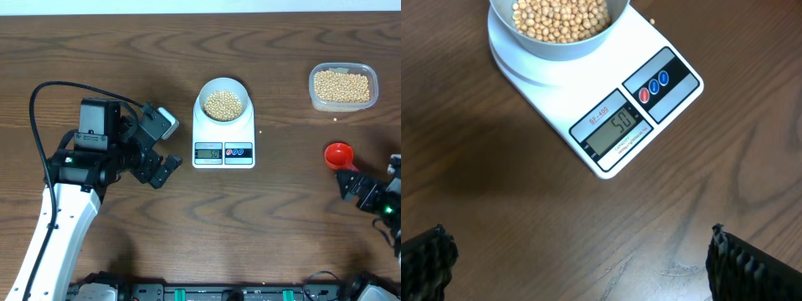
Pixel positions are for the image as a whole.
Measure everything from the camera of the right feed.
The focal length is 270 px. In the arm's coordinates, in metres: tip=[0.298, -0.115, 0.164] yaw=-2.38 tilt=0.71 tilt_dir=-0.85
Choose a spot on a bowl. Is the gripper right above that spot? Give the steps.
Bowl: at (557, 52)
Spot straight below the gripper: (575, 230)
Gap right in the image ≈ -0.019 m
Gap up in the image ≈ 0.145 m
Image right, in the arm's axes = (cos(yaw), sin(yaw)) = (cos(-2.38), sin(-2.38)) = (-0.724, -0.690)
Image up, in the arm's axes = (-sin(yaw), cos(yaw)) = (0.690, -0.724)
Move = gap right × image right + gap up × image up = -0.019 × (-0.724, -0.690) + 0.145 × (0.690, -0.724) = (0.114, -0.092) m
Target = tip + move = (0.298, -0.115) + (0.114, -0.092) = (0.412, -0.207) m
Distance to move = √(0.114² + (-0.092)²) = 0.146 m
Lined up (within 0.02 m)? 0.146 ≥ 0.02, so no
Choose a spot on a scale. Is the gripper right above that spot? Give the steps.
Scale: at (565, 96)
Spot straight below the gripper: (575, 230)
Gap right in the image ≈ -0.012 m
Gap up in the image ≈ 0.126 m
Image right, in the arm's axes = (cos(yaw), sin(yaw)) = (cos(-2.38), sin(-2.38)) = (-0.724, -0.690)
Image up, in the arm's axes = (-sin(yaw), cos(yaw)) = (0.690, -0.724)
Move = gap right × image right + gap up × image up = -0.012 × (-0.724, -0.690) + 0.126 × (0.690, -0.724) = (0.096, -0.083) m
Target = tip + move = (0.298, -0.115) + (0.096, -0.083) = (0.394, -0.198) m
Distance to move = √(0.096² + (-0.083)²) = 0.127 m
Lined up (within 0.02 m)? 0.127 ≥ 0.02, so no
